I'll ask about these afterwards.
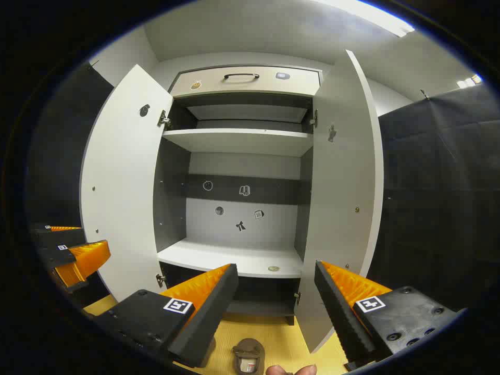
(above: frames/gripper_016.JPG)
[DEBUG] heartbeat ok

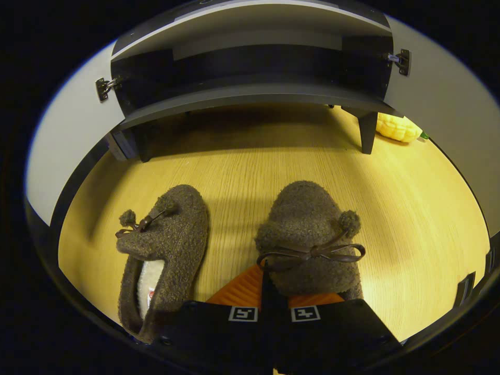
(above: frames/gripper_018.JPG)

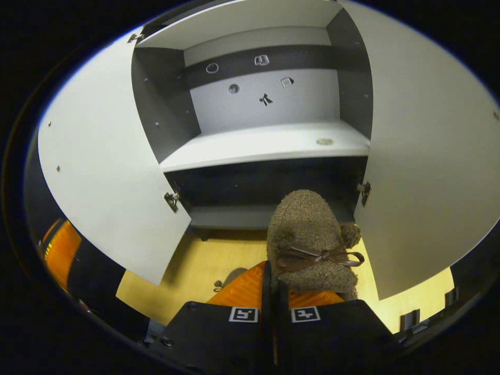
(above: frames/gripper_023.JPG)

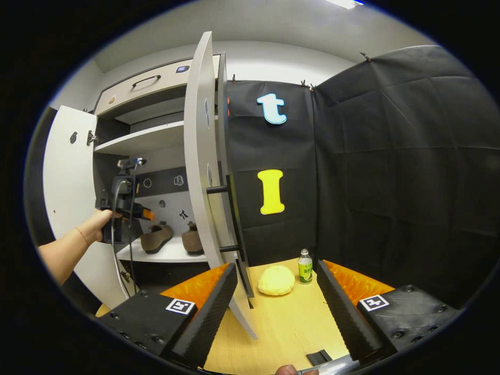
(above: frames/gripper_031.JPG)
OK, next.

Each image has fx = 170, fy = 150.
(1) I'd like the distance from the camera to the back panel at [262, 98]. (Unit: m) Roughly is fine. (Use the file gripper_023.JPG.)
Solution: 0.48
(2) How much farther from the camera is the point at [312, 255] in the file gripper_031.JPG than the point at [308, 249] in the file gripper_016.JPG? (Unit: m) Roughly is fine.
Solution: 0.80
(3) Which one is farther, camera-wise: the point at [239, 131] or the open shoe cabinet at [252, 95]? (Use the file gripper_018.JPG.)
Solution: point at [239, 131]
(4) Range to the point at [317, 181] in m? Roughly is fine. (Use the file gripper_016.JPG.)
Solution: 0.38
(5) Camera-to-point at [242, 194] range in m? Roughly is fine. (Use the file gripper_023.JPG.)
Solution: 0.54
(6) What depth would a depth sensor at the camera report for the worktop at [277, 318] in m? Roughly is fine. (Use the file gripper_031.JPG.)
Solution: 0.45
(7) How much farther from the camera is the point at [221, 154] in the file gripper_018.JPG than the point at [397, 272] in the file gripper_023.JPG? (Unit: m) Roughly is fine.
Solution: 0.16
